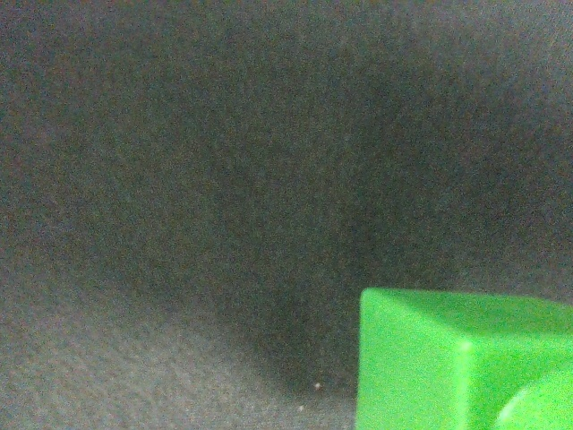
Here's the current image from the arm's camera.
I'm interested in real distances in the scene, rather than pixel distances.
- est. distance the spot at column 541, row 150 to the spot at column 235, row 202: 0.063 meters
- depth to the spot at column 199, row 64: 0.113 meters
- the spot at column 277, row 184 range from camera: 0.113 meters
- viewer distance to the spot at column 108, row 42: 0.113 meters
- the spot at column 235, row 202 range from camera: 0.113 meters
- sensor-to-spot at column 395, row 249 distance: 0.112 meters
